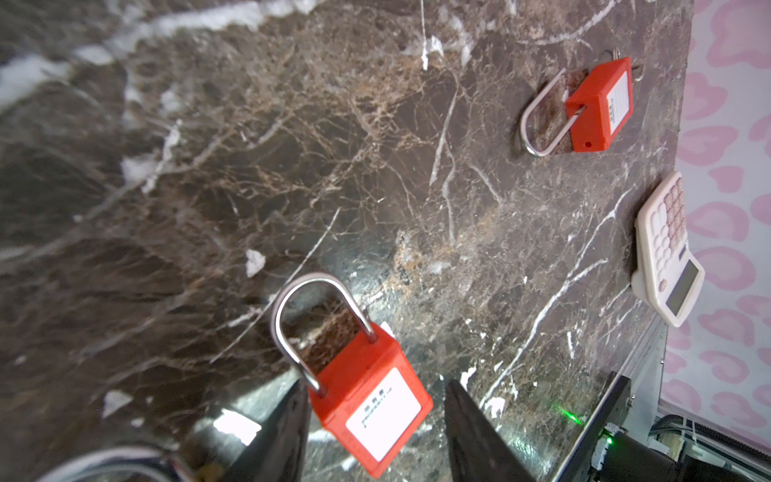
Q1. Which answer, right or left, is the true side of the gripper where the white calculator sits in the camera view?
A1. right

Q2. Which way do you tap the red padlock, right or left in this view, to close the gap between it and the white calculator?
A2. right

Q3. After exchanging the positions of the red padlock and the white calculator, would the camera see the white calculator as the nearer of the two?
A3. yes

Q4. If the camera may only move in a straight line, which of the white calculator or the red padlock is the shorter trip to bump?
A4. the red padlock

